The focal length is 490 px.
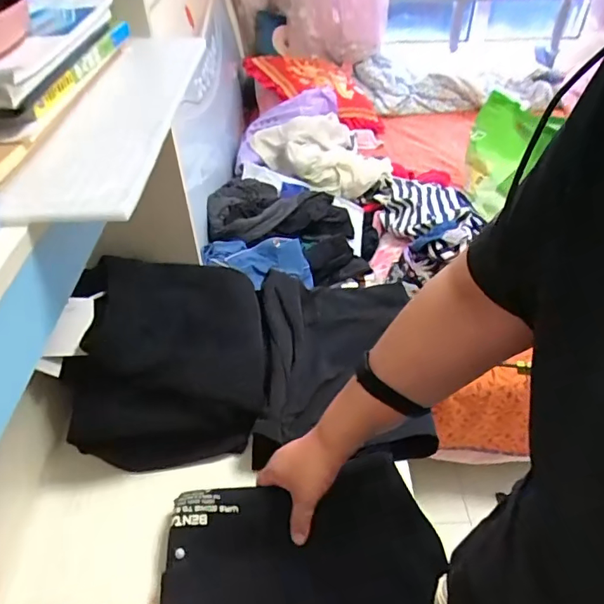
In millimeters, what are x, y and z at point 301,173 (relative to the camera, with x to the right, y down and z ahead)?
(-1, -401, 1524)

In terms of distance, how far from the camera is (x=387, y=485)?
0.673 meters

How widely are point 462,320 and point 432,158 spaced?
190.1 cm

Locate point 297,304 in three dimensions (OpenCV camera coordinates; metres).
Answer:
(-0.007, 0.004, 0.880)

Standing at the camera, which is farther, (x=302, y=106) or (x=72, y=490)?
(x=302, y=106)

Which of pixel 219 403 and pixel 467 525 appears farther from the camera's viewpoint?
pixel 467 525

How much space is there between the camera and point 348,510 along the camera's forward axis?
652 millimetres

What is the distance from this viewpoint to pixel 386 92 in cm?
267.7

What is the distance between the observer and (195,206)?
59.84 inches

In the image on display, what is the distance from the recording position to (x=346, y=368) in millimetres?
881

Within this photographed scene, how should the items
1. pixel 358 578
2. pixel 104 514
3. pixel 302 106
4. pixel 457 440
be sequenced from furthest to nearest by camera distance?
pixel 302 106, pixel 457 440, pixel 104 514, pixel 358 578

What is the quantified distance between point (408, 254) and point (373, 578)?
0.839 metres

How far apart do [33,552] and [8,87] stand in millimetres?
568

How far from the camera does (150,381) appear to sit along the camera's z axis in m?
0.744

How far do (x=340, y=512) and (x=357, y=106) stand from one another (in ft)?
7.069

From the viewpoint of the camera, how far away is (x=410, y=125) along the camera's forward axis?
2.567 meters

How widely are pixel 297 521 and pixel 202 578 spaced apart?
13.4 centimetres

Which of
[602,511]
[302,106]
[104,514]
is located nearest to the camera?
[602,511]

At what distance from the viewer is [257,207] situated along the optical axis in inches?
51.20

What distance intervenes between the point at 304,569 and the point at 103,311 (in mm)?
461

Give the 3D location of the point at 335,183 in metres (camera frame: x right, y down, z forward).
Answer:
(0.106, -0.375, 1.548)

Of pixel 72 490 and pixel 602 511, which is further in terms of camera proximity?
pixel 72 490

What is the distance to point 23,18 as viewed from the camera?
1.435 ft
